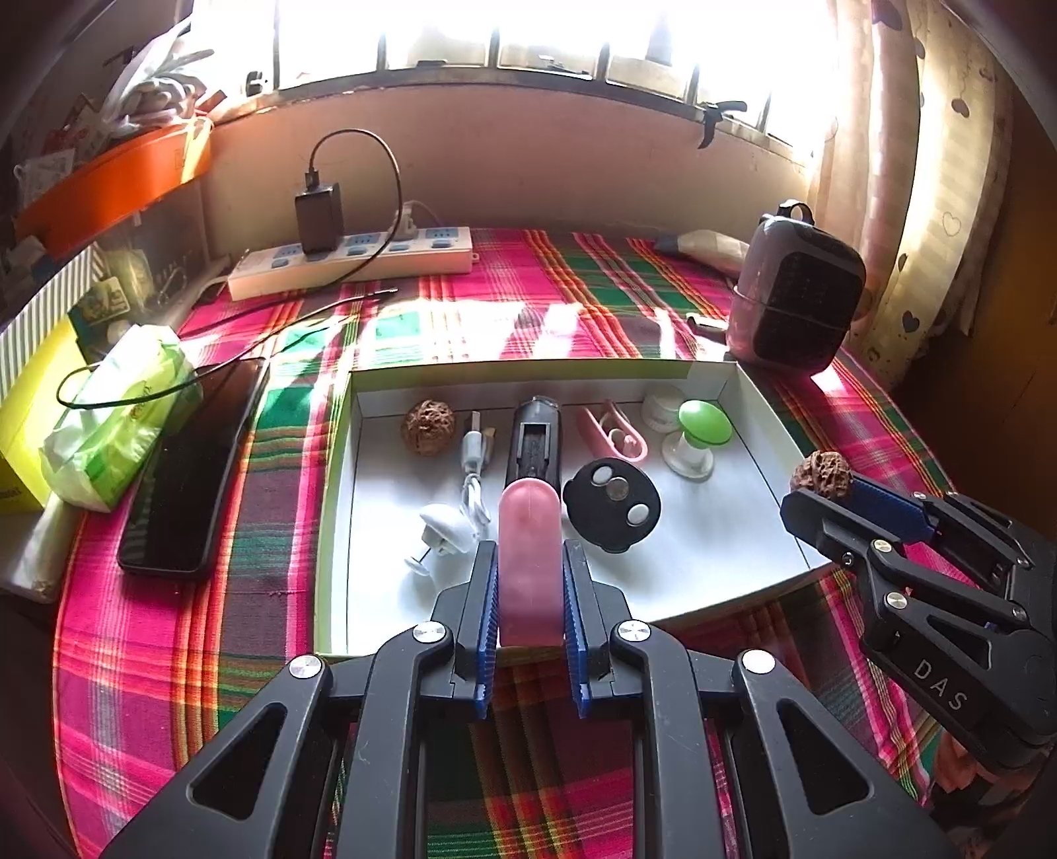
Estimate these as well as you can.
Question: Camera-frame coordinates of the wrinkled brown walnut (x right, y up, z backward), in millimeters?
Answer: (-48, 11, -197)

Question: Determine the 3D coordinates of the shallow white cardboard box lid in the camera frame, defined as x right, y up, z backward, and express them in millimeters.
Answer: (145, 29, -224)

